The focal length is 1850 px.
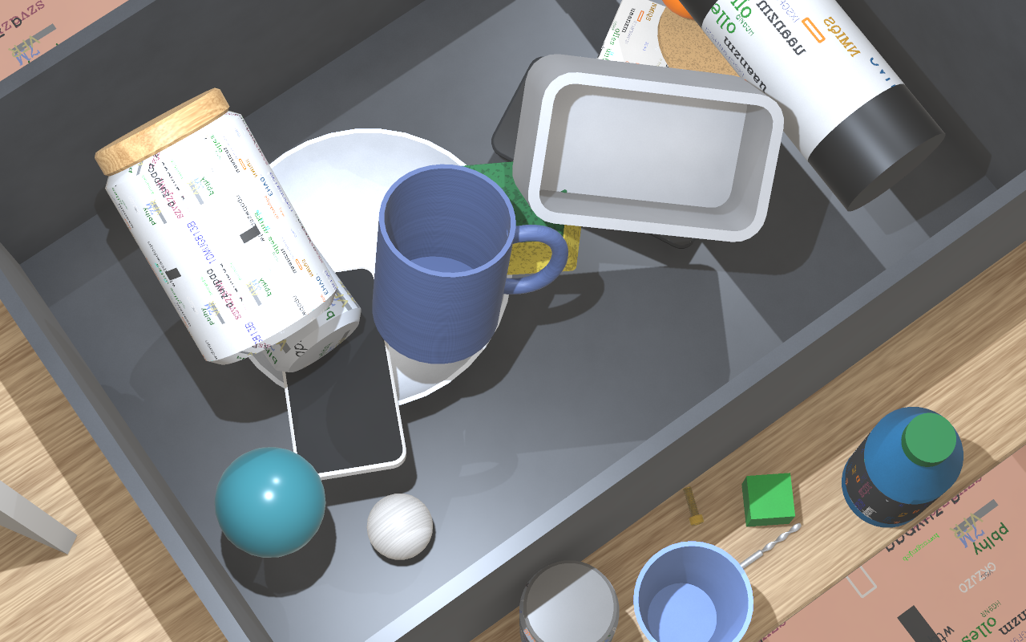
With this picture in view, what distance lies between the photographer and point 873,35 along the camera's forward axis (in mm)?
1310

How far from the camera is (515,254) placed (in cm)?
115.9

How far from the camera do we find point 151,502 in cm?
100.8

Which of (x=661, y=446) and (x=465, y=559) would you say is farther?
(x=465, y=559)

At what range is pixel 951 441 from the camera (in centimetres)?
109.2

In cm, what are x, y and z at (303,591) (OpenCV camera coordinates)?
(-13.7, 17.7, 121.0)

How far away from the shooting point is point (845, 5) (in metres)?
1.320

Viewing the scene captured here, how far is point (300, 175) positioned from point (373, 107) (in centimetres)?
9.1

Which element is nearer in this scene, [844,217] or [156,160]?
[156,160]

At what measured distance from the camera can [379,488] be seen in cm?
122.9

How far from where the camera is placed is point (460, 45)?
1.317 meters

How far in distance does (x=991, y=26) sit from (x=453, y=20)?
383 millimetres

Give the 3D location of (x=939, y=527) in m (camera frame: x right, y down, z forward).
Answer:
(0.497, 0.241, 2.156)

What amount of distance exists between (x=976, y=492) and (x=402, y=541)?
1164mm

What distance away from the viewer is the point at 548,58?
1119 millimetres

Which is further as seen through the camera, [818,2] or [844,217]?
[844,217]

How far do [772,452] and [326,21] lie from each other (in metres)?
0.419
